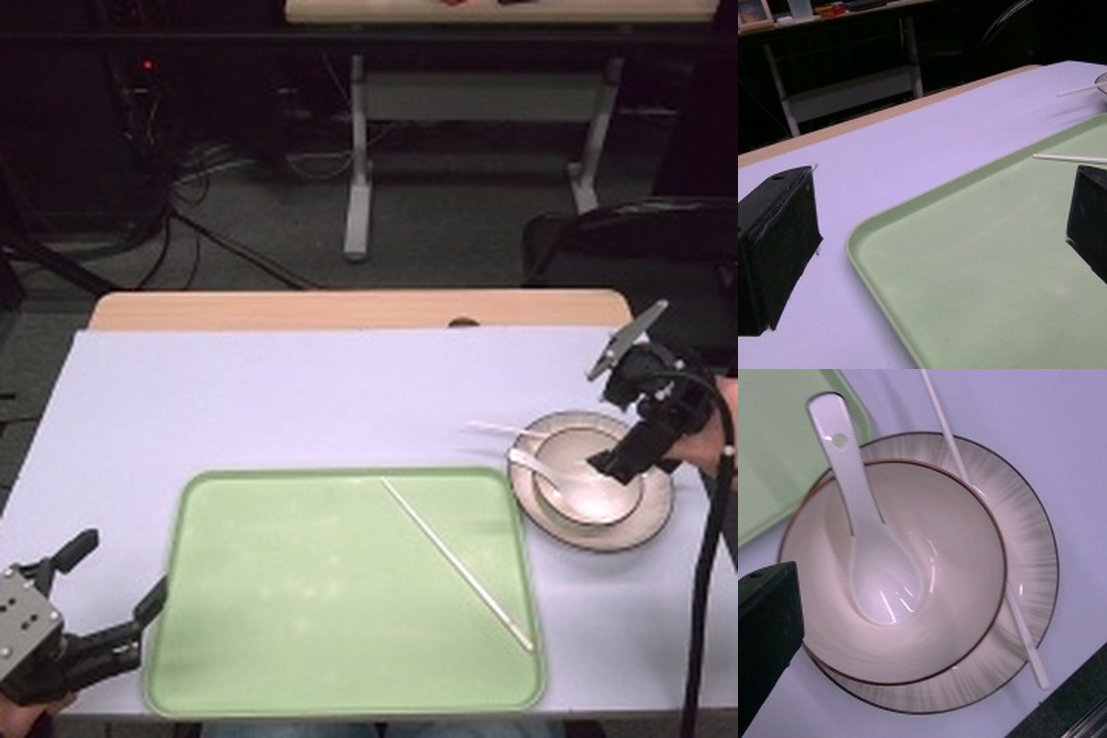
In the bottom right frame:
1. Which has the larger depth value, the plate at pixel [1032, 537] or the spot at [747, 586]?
The plate at pixel [1032, 537].
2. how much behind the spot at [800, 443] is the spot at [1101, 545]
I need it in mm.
Roughly 47 mm.
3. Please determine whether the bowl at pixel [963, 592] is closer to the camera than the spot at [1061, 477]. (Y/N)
Y.
